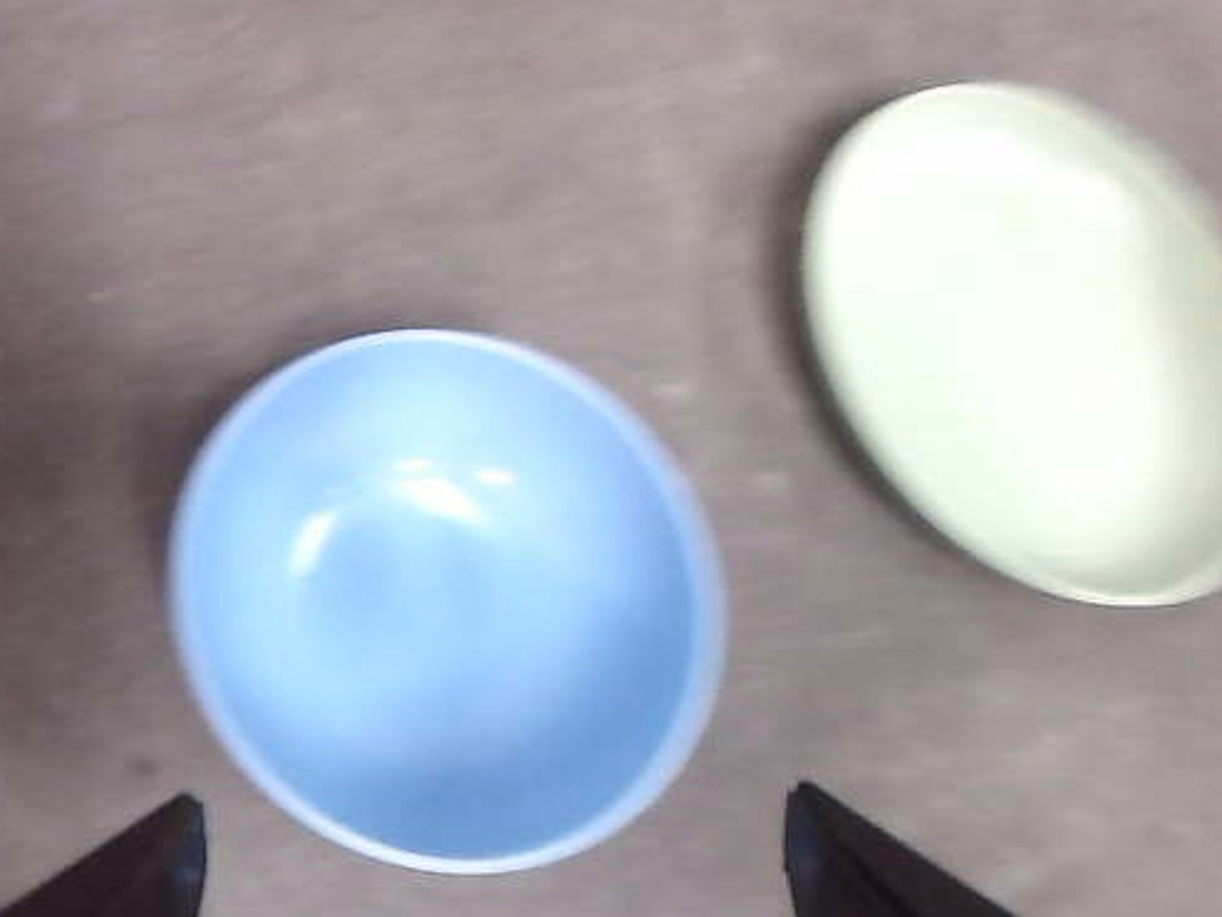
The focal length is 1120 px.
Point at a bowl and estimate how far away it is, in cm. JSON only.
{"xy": [449, 601], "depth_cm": 31.8}
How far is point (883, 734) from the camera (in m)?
0.36
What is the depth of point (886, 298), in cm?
40.4
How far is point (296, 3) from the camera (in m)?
0.37
